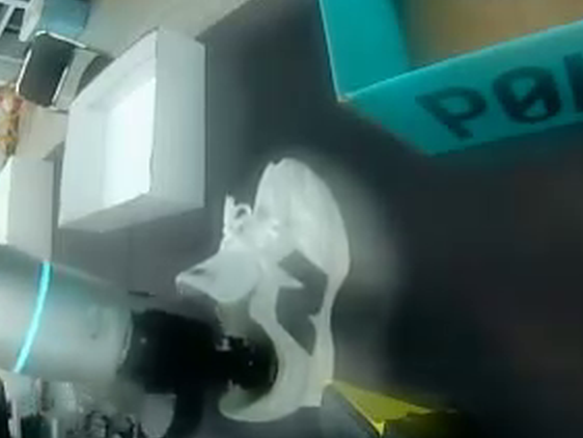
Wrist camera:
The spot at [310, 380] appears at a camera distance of 45.1 cm.
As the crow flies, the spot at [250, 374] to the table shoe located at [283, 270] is 11.1 cm.
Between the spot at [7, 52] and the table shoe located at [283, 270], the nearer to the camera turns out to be the table shoe located at [283, 270].
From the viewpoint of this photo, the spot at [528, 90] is 28.0 cm away.
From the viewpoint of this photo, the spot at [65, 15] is 309.0 cm away.
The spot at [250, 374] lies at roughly 42.3 cm from the camera.
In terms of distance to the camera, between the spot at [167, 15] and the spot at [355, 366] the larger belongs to the spot at [167, 15].
